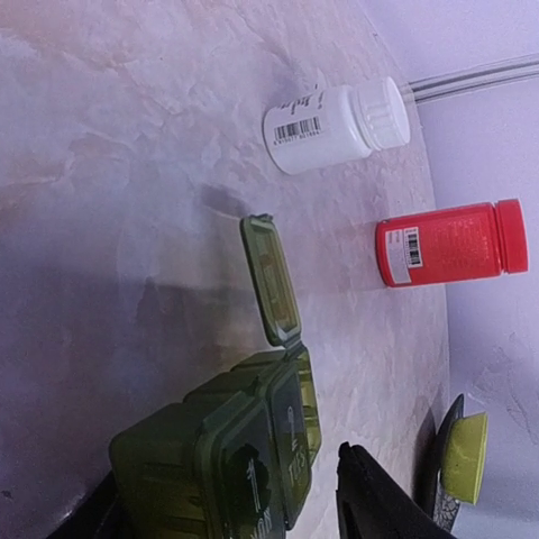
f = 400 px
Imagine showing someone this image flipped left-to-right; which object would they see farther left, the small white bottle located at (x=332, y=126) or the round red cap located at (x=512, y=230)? The round red cap.
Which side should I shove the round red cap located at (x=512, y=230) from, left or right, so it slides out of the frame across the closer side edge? Left.
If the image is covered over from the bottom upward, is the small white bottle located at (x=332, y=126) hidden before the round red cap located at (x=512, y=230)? No.
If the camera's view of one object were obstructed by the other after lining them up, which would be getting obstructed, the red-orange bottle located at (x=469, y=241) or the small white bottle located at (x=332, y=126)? The red-orange bottle.
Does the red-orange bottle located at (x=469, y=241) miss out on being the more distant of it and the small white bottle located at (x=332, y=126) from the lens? No.
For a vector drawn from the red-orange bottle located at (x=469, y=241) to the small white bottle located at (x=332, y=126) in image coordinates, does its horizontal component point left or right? Left.
